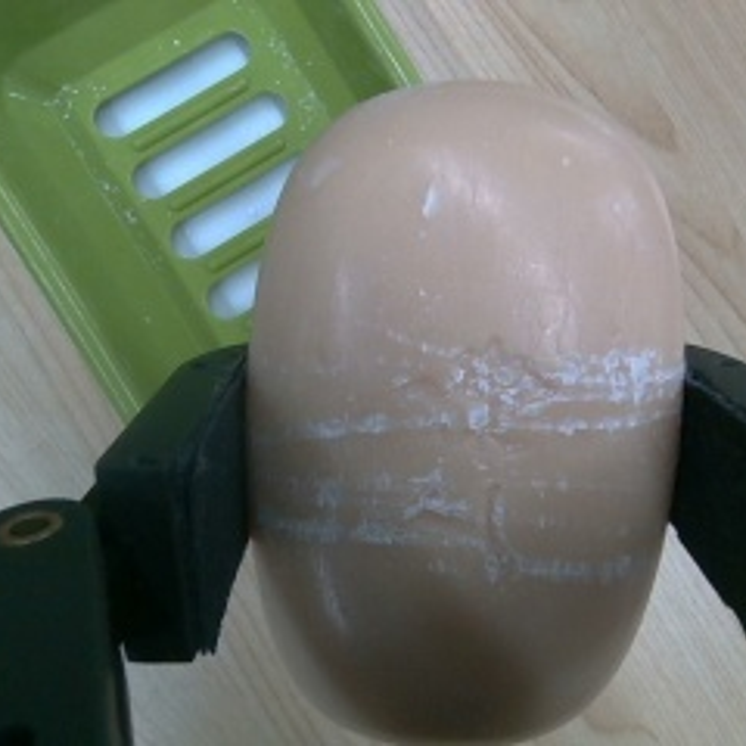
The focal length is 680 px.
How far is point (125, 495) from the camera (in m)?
0.067
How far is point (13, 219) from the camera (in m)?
0.140
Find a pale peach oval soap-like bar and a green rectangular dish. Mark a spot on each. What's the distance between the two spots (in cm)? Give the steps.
Pale peach oval soap-like bar: at (467, 343), depth: about 7.7 cm
Green rectangular dish: at (128, 113), depth: about 16.5 cm
Offset across the image: about 9.8 cm
Depth offset = 16.5 - 7.7 = 8.8 cm
Straight-line distance = sqrt(offset across the image^2 + depth offset^2) = sqrt(9.8^2 + 8.8^2) = 13.2 cm
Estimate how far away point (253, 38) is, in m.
0.167
